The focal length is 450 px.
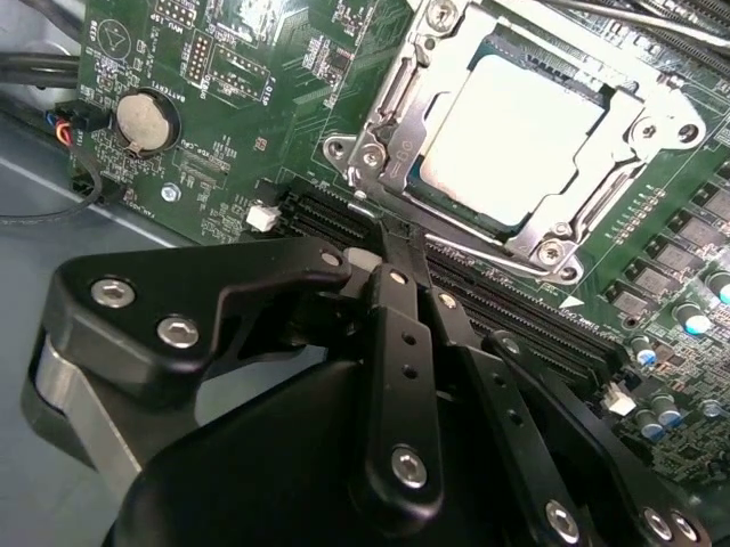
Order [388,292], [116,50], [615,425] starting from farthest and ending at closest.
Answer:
[615,425]
[116,50]
[388,292]

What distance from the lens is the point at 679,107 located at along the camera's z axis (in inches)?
5.15

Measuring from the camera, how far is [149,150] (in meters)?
0.164

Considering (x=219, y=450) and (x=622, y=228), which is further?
(x=622, y=228)

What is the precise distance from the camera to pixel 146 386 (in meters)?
0.065

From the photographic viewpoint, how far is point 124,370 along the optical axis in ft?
0.213

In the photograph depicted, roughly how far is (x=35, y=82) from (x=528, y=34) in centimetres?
18.1

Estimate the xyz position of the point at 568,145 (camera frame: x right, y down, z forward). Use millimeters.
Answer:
(63, -38, 137)

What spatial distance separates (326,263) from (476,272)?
7.8 cm

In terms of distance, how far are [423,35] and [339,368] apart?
10.1cm

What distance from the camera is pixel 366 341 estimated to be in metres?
0.095

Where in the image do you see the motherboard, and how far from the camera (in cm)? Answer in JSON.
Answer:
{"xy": [229, 103], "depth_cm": 15.7}

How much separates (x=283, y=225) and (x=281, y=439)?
104 mm

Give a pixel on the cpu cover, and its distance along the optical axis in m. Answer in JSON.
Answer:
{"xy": [402, 120], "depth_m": 0.142}

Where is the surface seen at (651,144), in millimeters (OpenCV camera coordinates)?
(87, -38, 134)

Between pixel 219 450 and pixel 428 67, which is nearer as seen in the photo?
pixel 219 450

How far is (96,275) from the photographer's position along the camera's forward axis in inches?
2.83

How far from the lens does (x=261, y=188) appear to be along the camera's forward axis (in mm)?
151

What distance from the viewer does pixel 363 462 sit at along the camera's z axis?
0.204 ft
